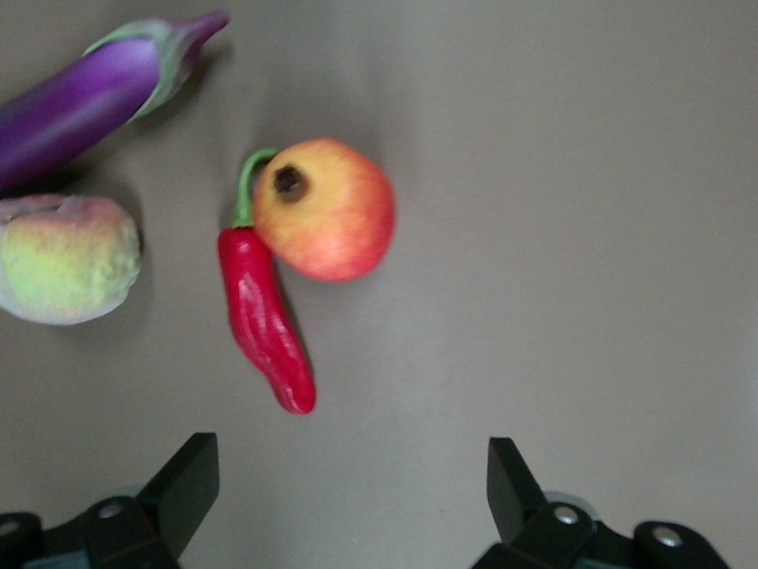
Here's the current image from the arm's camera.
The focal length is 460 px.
Q: What's the sideways correction so the jaws line up with the eggplant? Round it. Answer in a sentence.
A: Measured sideways from the fingers, the position of the eggplant is 5 inches to the left.
Q: alignment move for the peach? Round it. Answer in a sentence.
A: Centering the claw on the peach means moving it 6 inches to the left and 3 inches up.
Q: Exercise: find the lateral displacement from the fingertips to the chili pepper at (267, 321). Round it. Answer in a sentence.
A: The TCP must translate sideways to align with the chili pepper, by 2 inches to the left.
Q: The pomegranate — depth? Round it. Answer in a sentence.
A: Along the camera's viewing axis, the pomegranate is 9 inches out.
Q: what correction lines the end effector up with the pomegranate? horizontal and vertical
Round it. Answer in a sentence.
A: To point right at the pomegranate, I need to shift 1 inch to the left and 4 inches up.
Q: how about the chili pepper, up or down from the tool axis in the gripper cam? Answer in a sentence.
A: To point straight at the chili pepper, the robot's hand shifts in its camera picture up.
Q: camera view, up or down, to get the fingers pointed at the eggplant
Answer in a sentence.
A: To face the eggplant head-on, the arm should shift in its camera frame up.
